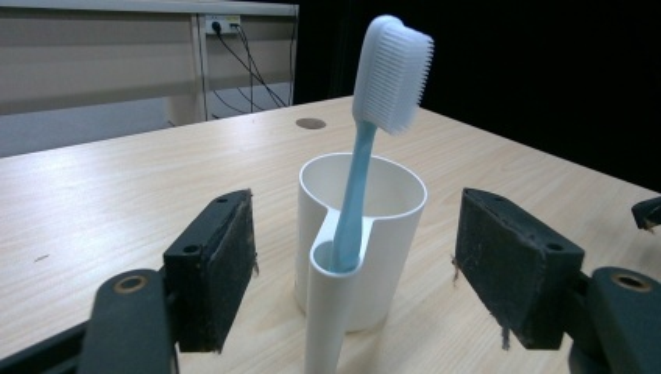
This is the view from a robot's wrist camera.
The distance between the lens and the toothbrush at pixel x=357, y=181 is 114 mm.
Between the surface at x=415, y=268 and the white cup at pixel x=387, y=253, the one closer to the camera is the white cup at pixel x=387, y=253.
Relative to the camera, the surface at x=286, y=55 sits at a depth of 1821 mm.
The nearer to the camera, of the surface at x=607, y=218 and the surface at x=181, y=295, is the surface at x=181, y=295.
